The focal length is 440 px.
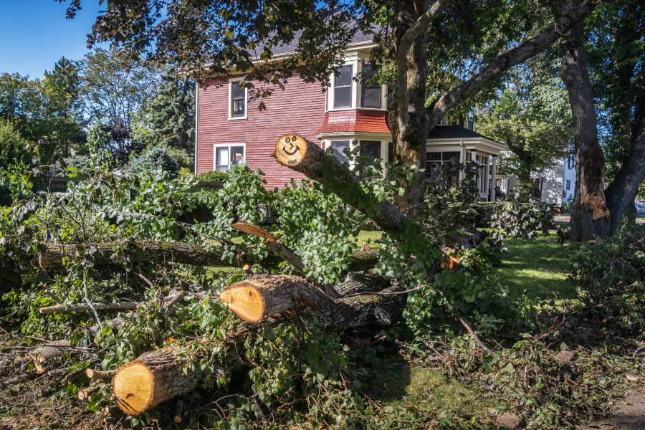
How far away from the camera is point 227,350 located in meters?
3.21

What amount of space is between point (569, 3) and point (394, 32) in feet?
11.4

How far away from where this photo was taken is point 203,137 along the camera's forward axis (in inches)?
849

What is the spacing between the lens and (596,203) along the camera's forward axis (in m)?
9.90

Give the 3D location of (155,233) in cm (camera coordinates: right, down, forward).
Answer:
(-186, 20, 494)

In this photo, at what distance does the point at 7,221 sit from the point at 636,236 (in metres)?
8.25

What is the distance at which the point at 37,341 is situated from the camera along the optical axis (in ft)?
14.3

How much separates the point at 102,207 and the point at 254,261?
182cm

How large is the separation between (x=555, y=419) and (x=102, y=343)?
3421mm

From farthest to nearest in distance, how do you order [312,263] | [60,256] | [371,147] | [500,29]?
1. [371,147]
2. [500,29]
3. [60,256]
4. [312,263]

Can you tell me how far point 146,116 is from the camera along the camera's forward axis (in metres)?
32.5

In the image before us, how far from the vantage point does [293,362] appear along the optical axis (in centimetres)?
333

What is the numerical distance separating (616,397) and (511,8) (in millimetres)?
9558

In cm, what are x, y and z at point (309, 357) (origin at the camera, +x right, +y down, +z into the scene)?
(-10, 105, 323)

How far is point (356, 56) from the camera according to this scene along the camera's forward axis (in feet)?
56.7

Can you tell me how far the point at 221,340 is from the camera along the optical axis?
125 inches

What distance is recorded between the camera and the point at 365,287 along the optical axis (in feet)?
16.1

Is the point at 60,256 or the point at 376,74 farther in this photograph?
the point at 376,74

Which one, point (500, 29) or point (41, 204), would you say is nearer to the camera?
point (41, 204)

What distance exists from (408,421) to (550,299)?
13.0 ft

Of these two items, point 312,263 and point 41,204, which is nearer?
point 312,263

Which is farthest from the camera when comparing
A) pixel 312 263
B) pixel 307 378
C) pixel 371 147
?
pixel 371 147

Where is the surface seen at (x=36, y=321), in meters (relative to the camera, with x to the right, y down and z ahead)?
(-2.81, 1.05, 4.35)
